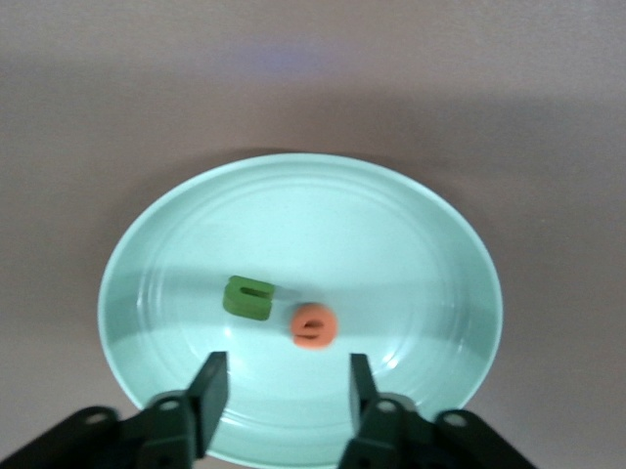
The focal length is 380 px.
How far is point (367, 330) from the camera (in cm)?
21.3
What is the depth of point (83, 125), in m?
0.165
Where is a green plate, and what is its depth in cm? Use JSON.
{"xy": [346, 234], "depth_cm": 18.4}
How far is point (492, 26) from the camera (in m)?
0.153
